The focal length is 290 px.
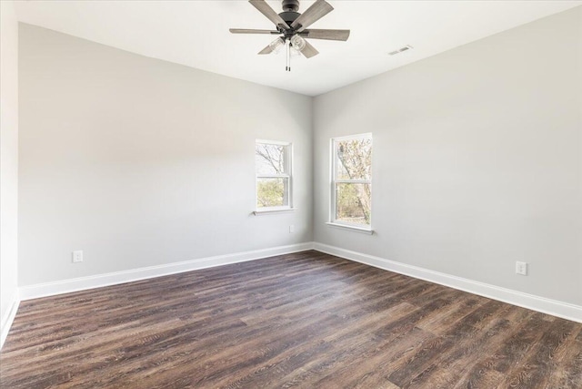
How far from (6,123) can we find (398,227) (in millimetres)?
4305

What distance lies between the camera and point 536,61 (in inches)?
111

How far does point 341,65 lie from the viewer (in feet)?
12.8

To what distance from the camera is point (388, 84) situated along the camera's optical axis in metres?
4.09

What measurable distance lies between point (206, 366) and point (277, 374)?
0.49 meters

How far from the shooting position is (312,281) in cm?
367

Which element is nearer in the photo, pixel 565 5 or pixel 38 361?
pixel 38 361

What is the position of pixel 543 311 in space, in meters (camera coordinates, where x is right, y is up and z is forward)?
(2.40, -1.11, 2.78)

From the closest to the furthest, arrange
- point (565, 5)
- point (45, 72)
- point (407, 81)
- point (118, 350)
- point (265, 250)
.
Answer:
point (118, 350) < point (565, 5) < point (45, 72) < point (407, 81) < point (265, 250)

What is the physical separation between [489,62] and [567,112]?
904mm

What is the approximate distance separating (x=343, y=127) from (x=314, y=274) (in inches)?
94.5

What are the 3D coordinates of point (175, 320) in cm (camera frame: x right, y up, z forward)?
(-104, -113, 262)

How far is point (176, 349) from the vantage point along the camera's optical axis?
2.16 meters

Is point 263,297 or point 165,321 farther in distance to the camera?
point 263,297

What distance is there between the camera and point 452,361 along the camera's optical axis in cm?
202

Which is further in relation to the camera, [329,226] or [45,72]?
[329,226]

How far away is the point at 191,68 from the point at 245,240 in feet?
8.54

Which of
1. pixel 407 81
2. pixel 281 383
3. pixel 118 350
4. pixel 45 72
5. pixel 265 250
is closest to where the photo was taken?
pixel 281 383

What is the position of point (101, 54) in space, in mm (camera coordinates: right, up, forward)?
(-2188, 1616, 3365)

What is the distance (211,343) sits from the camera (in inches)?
88.0

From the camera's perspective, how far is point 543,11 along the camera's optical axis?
2.67m

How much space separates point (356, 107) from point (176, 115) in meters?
2.66

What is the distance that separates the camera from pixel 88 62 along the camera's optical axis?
3.30 m
